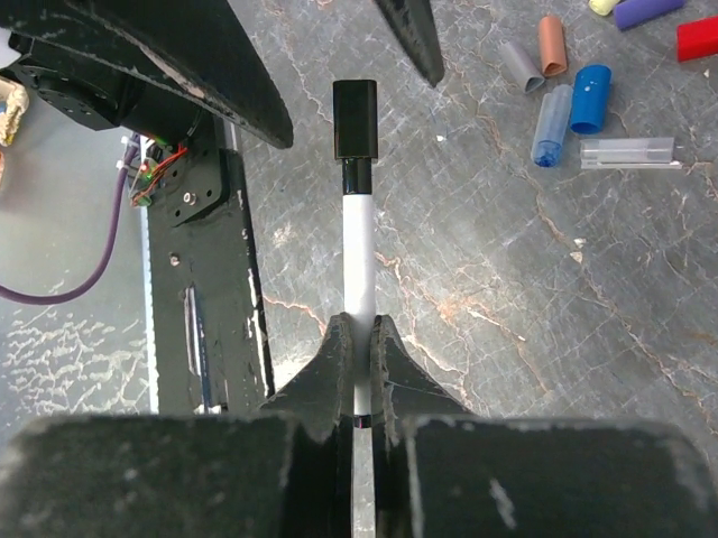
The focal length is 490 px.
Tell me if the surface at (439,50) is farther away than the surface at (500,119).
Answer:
no
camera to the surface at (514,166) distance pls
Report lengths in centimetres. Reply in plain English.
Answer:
Looks like 26.5 cm.
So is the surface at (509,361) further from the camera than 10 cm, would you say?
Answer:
yes
